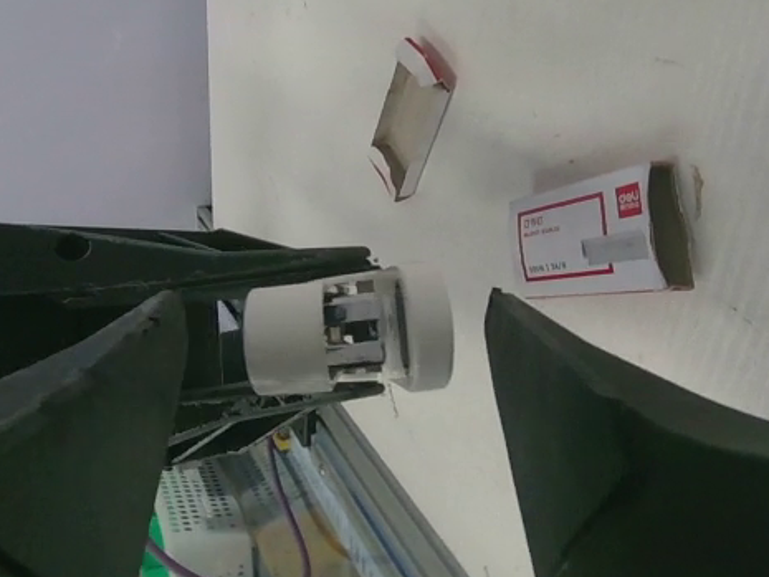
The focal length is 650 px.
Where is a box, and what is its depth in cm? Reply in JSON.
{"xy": [607, 233], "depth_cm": 20.6}
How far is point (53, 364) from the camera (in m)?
0.098
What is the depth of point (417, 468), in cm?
37.4
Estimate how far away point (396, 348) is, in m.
0.132
